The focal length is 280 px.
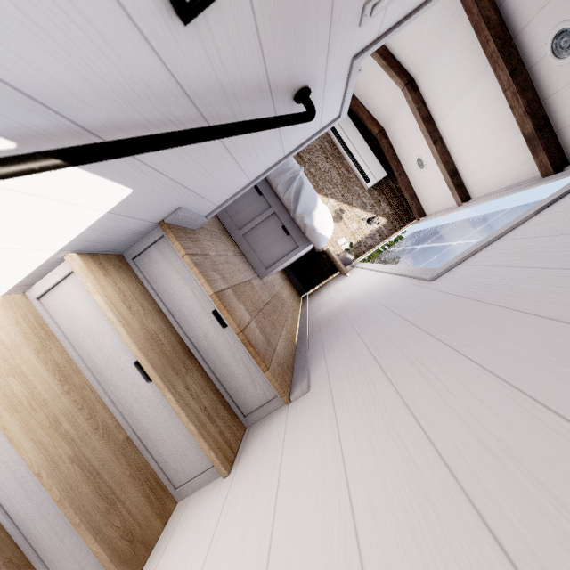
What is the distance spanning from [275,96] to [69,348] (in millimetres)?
1188

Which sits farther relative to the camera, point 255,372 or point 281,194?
point 281,194

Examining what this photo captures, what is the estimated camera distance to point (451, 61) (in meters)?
2.41

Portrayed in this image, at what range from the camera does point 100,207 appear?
90cm

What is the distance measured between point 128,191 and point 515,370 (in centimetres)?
119

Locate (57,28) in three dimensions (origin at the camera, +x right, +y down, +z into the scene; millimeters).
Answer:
(-346, -391, 433)

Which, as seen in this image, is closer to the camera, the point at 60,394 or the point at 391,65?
the point at 60,394

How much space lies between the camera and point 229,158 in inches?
44.9

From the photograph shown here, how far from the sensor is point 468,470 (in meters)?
0.53

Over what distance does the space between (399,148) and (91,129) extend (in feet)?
13.8

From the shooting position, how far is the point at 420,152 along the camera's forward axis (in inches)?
138

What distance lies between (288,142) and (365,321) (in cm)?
104

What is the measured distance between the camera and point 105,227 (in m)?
1.03

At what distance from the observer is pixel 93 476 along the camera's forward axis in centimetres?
91

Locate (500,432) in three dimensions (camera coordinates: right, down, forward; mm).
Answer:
(423, 290, 561)

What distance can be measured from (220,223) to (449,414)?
2.09 meters

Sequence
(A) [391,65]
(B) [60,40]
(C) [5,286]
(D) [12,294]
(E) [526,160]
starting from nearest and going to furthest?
(B) [60,40]
(C) [5,286]
(D) [12,294]
(E) [526,160]
(A) [391,65]

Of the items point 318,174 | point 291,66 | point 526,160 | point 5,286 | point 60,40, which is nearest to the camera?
point 60,40

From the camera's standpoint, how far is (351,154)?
13.9ft

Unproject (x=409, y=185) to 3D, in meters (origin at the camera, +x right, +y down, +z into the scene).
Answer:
(1.81, -1.44, 4.14)

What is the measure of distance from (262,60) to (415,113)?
296 centimetres

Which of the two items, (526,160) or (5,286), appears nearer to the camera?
(5,286)

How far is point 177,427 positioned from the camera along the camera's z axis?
1092mm
